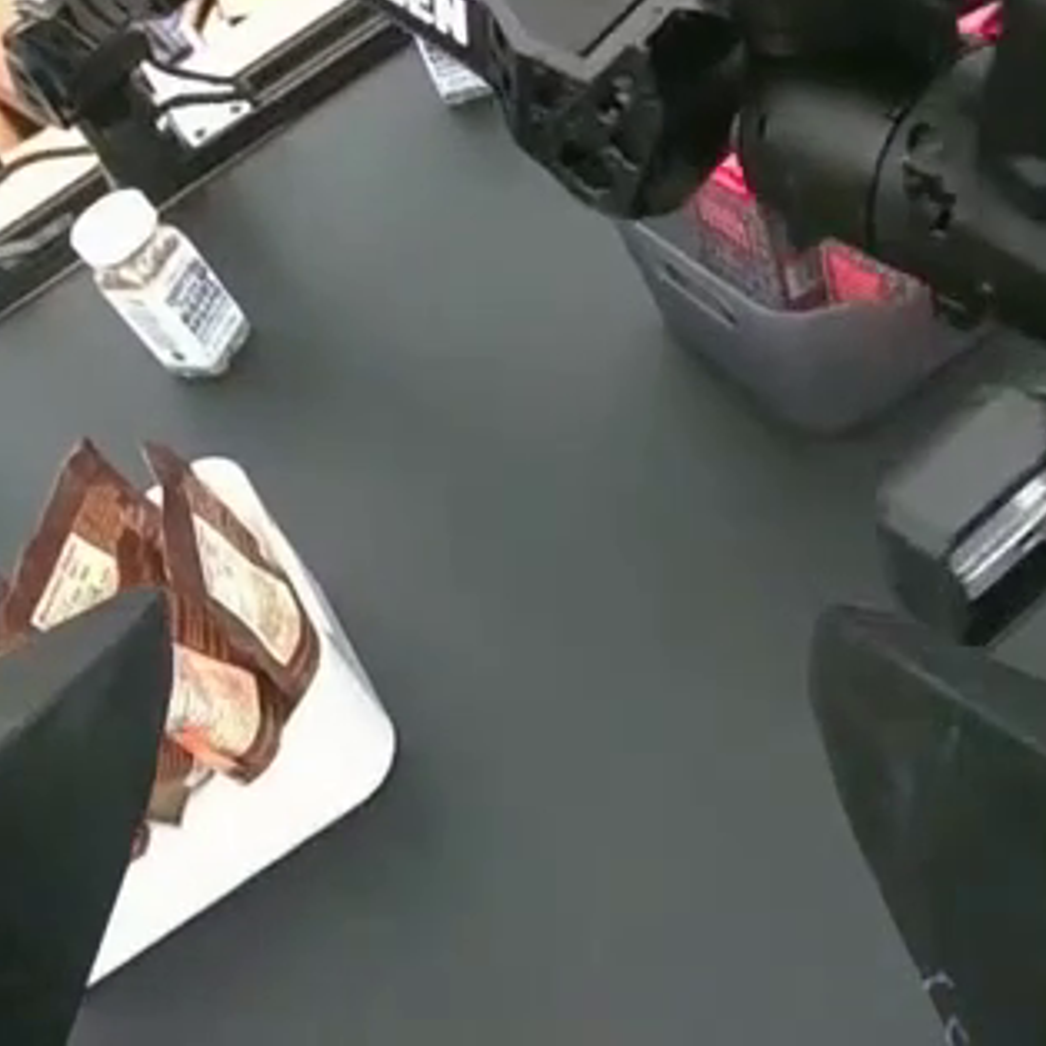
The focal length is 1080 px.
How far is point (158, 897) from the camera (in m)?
0.400
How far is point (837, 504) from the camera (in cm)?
41.6
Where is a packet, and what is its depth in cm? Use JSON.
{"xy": [221, 574], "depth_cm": 38.2}
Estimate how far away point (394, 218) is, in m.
0.644
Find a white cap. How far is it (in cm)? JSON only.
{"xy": [118, 224], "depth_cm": 55.9}
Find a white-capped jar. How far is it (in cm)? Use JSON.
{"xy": [164, 291], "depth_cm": 57.3}
